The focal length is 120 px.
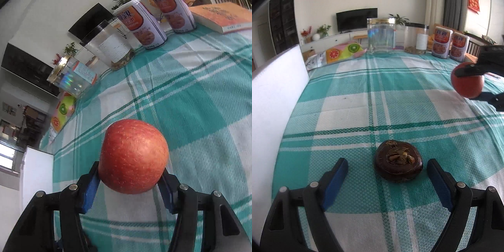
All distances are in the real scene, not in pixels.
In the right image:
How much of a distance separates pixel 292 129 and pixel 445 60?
18.62 inches

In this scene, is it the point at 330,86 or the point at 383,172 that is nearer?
the point at 383,172

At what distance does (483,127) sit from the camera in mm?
138

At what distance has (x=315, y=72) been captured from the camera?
277mm

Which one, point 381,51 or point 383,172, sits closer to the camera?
point 383,172

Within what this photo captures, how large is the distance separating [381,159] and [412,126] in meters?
0.067

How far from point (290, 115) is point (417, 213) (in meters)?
0.234

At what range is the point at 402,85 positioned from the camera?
0.683ft

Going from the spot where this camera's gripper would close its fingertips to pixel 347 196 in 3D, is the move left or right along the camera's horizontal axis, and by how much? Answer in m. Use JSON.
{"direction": "left", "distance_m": 0.039}

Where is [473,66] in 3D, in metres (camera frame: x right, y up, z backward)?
(0.132, 0.087, -0.114)

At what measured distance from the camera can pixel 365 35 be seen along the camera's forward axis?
186.6cm

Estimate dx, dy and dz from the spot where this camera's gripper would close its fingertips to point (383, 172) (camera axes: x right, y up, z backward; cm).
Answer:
(-0.5, -0.3, 3.1)

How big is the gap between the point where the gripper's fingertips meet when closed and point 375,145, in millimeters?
20

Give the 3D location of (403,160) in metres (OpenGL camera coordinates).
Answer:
(0.022, -0.030, -0.098)

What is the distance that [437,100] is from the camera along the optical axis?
179mm

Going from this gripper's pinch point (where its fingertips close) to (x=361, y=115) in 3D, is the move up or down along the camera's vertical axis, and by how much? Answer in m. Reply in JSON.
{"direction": "up", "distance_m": 0.051}

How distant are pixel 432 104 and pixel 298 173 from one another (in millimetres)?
211

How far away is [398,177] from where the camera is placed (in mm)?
95

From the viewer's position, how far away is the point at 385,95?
19.0 cm

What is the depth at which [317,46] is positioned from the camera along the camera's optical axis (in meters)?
1.931

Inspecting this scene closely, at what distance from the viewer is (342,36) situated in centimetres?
187.7

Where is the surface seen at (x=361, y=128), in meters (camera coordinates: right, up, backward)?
(-0.021, -0.003, -0.148)

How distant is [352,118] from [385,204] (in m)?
0.113

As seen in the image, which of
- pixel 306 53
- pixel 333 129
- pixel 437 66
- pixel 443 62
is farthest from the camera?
pixel 306 53

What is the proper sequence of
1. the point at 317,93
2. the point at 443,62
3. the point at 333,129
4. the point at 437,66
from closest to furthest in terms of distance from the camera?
the point at 333,129, the point at 317,93, the point at 437,66, the point at 443,62

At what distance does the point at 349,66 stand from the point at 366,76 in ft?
0.266

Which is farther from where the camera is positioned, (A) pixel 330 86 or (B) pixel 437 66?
(B) pixel 437 66
